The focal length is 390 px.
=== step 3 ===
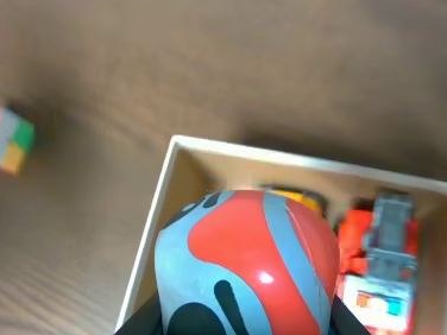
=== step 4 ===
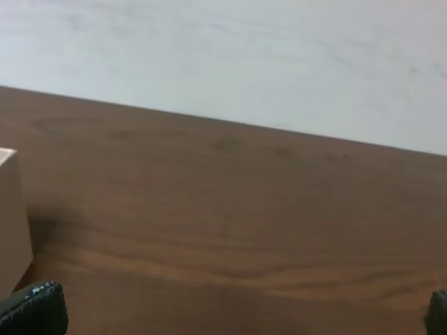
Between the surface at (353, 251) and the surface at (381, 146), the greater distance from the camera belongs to the surface at (381, 146).
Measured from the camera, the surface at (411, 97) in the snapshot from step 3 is 34.3 centimeters away.
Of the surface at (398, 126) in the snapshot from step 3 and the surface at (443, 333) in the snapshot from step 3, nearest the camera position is the surface at (443, 333) in the snapshot from step 3.
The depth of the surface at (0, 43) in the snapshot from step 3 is 45.0 centimeters.
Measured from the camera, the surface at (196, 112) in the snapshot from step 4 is 61.4 centimeters away.
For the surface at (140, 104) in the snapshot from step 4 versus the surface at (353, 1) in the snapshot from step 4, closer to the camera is the surface at (353, 1) in the snapshot from step 4.
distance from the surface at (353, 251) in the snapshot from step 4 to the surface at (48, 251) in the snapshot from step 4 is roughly 28.5 centimeters
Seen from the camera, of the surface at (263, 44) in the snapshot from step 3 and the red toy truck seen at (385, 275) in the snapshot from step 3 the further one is the surface at (263, 44) in the snapshot from step 3.
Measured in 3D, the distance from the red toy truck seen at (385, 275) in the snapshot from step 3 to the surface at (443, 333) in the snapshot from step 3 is 4.3 centimeters.
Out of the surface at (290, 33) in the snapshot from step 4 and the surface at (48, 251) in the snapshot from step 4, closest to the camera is the surface at (48, 251) in the snapshot from step 4.
